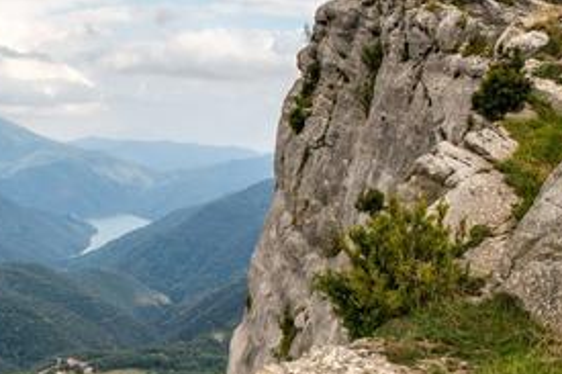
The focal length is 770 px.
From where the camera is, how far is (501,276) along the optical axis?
2061 centimetres

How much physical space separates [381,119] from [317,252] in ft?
24.9

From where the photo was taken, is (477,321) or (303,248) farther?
(303,248)

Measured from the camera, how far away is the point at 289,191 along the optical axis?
155 ft

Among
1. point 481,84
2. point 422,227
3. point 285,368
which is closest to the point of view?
point 285,368

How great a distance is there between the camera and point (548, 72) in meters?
30.4

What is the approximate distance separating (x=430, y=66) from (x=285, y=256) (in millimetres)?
13504

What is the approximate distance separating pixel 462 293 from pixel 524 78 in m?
12.0

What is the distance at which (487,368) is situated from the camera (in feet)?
56.9

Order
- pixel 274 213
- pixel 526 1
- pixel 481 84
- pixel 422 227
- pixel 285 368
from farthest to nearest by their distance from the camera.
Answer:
pixel 274 213 → pixel 526 1 → pixel 481 84 → pixel 422 227 → pixel 285 368

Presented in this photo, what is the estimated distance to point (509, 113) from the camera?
29.9m

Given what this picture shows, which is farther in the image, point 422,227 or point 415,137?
point 415,137

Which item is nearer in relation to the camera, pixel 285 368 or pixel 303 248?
pixel 285 368

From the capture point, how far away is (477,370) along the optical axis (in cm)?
1751

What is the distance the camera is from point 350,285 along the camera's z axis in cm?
2145

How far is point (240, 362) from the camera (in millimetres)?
43204

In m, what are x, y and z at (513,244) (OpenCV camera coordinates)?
(5.90, 1.47, 20.80)

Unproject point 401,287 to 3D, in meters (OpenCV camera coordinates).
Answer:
(3.11, 2.64, 20.98)

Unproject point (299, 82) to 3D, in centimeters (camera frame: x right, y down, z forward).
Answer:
(107, -676, 5078)

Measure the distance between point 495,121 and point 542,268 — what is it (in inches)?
453

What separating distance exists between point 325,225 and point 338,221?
1.01 metres

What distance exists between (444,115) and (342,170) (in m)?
10.4

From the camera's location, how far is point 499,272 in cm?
2081
